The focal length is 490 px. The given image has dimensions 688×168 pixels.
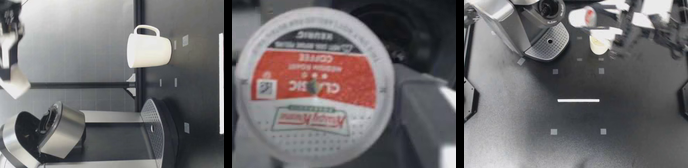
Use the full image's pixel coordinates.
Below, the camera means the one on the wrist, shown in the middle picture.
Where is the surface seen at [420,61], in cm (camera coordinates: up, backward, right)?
(1.2, -28.3, 4.3)

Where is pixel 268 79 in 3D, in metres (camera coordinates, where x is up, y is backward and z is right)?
(0.001, -0.118, -0.018)

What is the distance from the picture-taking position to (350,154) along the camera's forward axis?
0.389 ft

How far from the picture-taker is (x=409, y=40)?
28.4cm

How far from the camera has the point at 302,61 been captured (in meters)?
0.117

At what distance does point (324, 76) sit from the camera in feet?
0.384

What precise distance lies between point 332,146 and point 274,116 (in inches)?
0.63

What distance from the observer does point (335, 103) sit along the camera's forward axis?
117 millimetres

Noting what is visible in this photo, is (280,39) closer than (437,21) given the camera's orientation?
Yes

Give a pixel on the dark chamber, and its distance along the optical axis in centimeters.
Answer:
[396,29], 28.7 centimeters

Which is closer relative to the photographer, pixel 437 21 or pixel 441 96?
pixel 441 96

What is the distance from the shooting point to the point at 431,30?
0.935 ft

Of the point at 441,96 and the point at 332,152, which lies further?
the point at 332,152

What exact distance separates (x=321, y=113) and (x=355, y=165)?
356 mm

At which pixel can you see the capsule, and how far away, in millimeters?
(314, 84), 117 millimeters

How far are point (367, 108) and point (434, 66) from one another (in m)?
0.175

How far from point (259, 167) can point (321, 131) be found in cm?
44.8

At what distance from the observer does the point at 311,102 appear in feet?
0.385

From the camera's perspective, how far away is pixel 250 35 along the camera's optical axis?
0.731 meters
